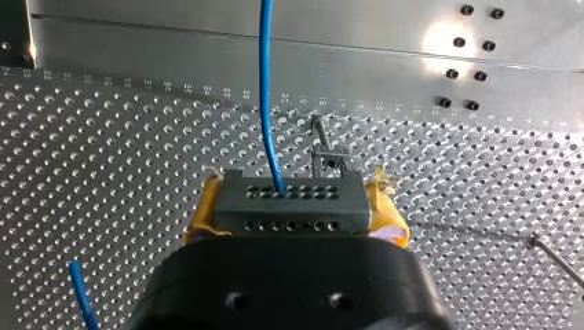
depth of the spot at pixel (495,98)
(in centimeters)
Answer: 43.2 cm
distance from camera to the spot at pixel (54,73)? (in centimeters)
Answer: 41.6 cm
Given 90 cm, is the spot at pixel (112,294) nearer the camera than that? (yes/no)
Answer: yes
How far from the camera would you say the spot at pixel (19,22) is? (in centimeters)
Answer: 39.3 cm
